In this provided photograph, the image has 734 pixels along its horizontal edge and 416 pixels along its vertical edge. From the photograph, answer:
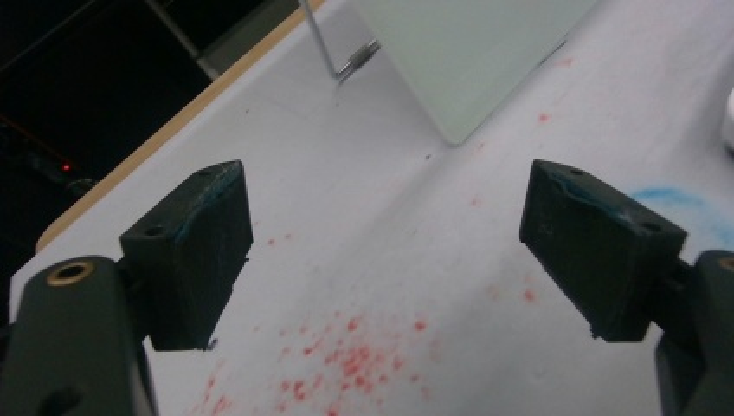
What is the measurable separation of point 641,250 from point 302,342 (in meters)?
0.149

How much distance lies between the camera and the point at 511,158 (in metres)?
0.190

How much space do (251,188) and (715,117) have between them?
258mm

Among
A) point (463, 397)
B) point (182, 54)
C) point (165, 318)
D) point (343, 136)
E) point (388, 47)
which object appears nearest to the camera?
point (165, 318)

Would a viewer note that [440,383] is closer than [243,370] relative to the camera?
Yes

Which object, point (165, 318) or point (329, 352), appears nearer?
point (165, 318)

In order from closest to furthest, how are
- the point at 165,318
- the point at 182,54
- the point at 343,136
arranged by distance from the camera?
the point at 165,318 → the point at 343,136 → the point at 182,54

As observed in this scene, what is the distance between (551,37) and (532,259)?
0.461ft

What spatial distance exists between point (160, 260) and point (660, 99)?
8.35 inches

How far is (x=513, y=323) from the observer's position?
0.145 m

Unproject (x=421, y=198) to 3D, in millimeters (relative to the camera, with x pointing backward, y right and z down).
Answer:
(-200, 29, -5)

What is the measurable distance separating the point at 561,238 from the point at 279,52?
0.374 metres

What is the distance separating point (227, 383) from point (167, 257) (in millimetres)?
141

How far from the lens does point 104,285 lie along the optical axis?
0.214 ft

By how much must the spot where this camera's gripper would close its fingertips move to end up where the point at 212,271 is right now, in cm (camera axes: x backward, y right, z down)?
(2.5, -3.9, 1.9)

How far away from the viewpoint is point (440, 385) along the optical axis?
5.63 inches

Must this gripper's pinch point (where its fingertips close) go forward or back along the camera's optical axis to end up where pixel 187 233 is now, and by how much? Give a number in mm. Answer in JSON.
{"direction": "back", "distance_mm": 33}

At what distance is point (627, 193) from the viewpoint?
0.155 m

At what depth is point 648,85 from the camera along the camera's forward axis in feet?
0.591

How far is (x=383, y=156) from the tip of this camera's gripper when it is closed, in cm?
12.7

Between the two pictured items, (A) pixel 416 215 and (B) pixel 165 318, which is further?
(A) pixel 416 215

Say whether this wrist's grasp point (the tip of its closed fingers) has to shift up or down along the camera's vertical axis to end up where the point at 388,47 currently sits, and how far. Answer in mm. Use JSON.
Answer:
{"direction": "up", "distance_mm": 72}

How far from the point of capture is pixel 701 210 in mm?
140

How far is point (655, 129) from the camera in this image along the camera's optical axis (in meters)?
0.166

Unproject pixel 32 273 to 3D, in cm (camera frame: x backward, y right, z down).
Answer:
(-34.5, -31.0, 6.0)

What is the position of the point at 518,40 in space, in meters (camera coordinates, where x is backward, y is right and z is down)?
(-0.208, 0.084, -0.093)

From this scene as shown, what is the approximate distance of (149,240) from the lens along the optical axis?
0.227ft
